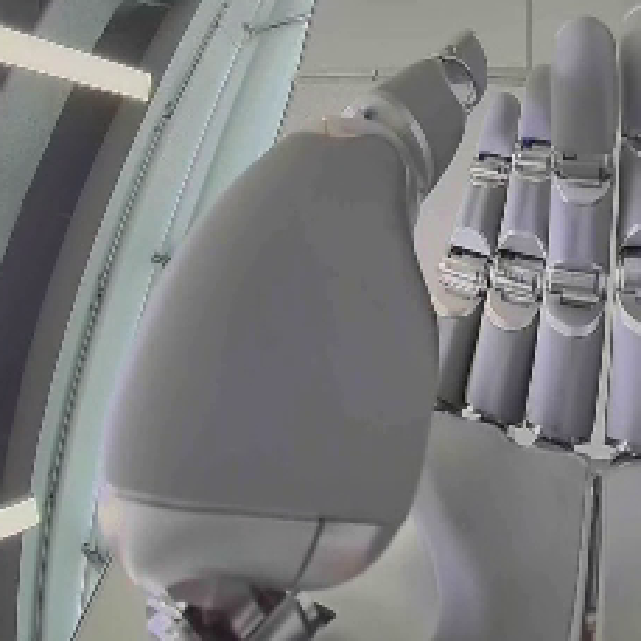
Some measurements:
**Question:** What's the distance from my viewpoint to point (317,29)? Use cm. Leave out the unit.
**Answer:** 153.0

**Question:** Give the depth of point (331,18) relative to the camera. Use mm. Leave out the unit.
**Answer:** 1501

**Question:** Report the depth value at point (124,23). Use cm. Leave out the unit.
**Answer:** 169.1

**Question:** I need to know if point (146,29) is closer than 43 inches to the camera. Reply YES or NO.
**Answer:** NO

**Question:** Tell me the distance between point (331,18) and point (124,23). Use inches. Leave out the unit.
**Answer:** 46.3

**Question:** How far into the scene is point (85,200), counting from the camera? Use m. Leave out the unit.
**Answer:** 1.675

